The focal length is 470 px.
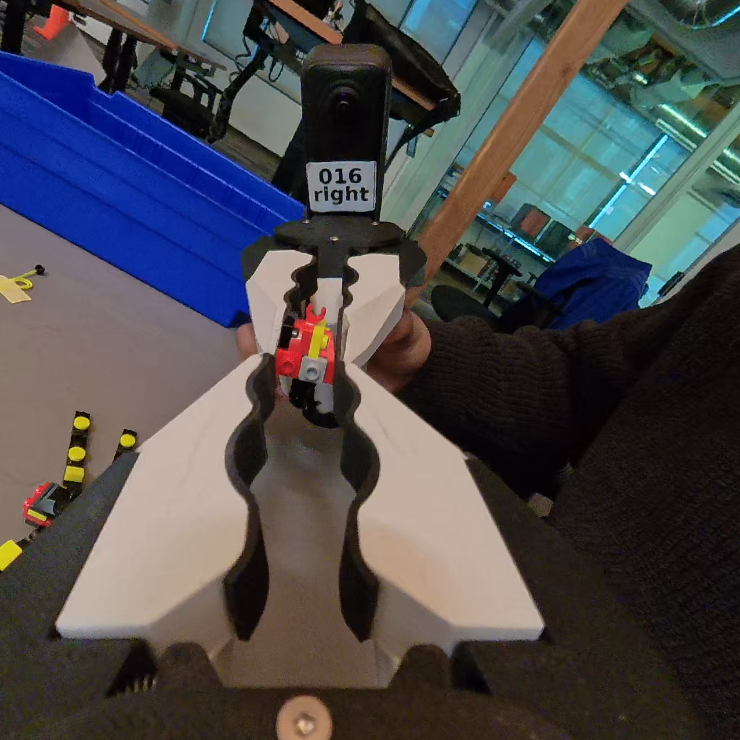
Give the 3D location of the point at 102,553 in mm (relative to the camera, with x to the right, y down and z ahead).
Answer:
(-42, 29, 66)

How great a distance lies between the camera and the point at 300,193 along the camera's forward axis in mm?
1615

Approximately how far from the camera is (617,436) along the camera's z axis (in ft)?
1.03

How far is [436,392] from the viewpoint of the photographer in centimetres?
36.6

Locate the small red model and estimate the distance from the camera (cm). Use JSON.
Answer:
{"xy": [307, 361], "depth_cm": 14.6}

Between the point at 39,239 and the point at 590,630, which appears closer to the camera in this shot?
the point at 590,630

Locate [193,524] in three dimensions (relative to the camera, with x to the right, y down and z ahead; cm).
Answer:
(-3.0, 2.6, 7.4)

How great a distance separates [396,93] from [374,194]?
1.48 metres

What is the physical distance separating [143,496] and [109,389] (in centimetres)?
24.3

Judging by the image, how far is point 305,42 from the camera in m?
1.59

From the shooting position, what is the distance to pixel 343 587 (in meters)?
0.22

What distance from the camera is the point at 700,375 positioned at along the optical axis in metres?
0.29

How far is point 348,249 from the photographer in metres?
0.25

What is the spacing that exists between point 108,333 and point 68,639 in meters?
0.32

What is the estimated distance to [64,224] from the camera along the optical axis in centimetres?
39.5

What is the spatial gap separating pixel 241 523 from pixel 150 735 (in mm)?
34
